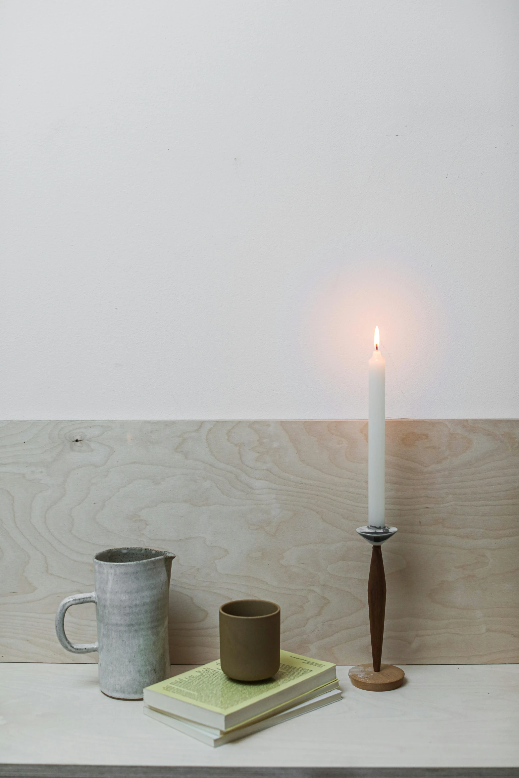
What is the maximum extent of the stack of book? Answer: 0.229 m
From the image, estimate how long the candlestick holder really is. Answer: 0.213 m
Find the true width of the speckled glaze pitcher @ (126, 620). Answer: 0.139 m
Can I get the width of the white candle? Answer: 0.020 m
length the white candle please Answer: 0.258 m
